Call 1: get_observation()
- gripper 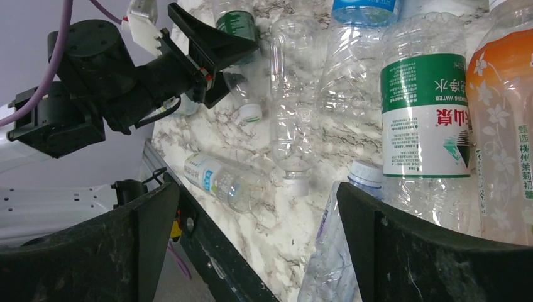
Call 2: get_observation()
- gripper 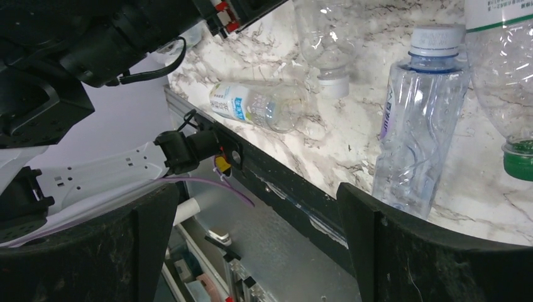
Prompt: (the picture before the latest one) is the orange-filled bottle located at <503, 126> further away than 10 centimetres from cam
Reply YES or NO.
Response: YES.

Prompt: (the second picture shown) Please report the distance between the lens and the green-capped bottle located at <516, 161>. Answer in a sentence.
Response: I'd say 17.6 centimetres.

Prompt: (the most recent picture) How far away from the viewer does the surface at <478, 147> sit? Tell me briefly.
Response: 22.9 centimetres from the camera.

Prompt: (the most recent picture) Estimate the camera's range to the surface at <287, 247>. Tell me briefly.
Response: Roughly 57.4 centimetres.

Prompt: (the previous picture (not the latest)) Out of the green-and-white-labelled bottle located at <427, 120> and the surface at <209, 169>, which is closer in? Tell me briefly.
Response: Going with the green-and-white-labelled bottle located at <427, 120>.

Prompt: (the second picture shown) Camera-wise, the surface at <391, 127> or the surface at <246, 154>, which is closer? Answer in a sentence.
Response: The surface at <391, 127> is closer.

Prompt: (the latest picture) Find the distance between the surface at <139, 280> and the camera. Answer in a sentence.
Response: It's roughly 10.3 centimetres from the lens.

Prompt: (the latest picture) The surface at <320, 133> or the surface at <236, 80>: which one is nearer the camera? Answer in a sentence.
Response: That would be the surface at <320, 133>.

